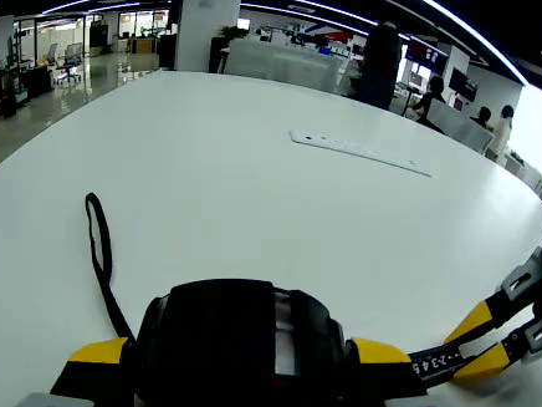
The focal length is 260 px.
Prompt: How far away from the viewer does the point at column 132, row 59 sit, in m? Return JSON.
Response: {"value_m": 4.416}

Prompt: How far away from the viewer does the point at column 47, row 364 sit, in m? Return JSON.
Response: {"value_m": 0.090}

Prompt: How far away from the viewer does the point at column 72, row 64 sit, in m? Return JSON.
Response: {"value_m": 3.530}

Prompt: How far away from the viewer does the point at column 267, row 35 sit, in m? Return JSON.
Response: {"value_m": 4.913}

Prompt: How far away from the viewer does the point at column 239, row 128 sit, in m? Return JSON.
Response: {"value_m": 0.423}

